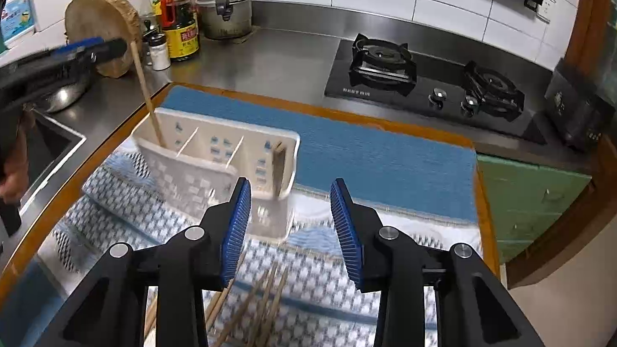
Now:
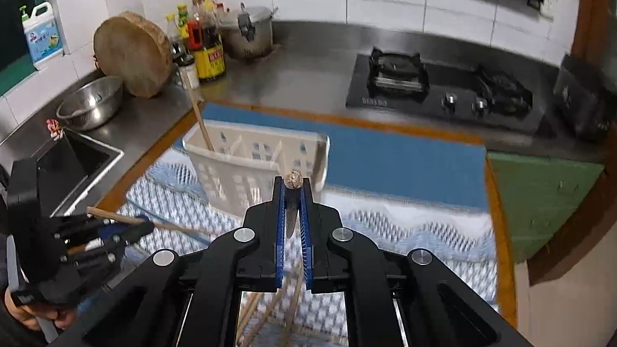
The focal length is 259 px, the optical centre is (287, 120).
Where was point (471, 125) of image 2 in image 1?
[458, 124]
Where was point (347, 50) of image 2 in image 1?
[330, 36]
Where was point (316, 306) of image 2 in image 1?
[280, 327]
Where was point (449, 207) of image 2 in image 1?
[434, 216]
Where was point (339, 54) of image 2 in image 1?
[322, 39]
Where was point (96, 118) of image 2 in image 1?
[62, 100]
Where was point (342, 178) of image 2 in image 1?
[316, 178]
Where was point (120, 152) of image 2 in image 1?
[82, 137]
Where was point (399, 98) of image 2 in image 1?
[383, 89]
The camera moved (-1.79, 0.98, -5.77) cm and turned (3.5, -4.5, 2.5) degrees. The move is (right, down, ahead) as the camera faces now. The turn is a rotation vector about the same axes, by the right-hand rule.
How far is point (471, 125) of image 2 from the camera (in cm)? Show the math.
Same point in image 1: (458, 124)
Lens distortion: too large to triangulate
Estimated depth ≈ 58.9 cm
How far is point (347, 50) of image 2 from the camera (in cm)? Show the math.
Same point in image 1: (330, 36)
Lens distortion: small
With the camera's turn undone = (330, 36) rotated by (-3.5, 4.5, -2.5) degrees = (347, 50)
Parallax in x = 347 - 347 = 0 px, too small to triangulate
Estimated depth ≈ 105.1 cm
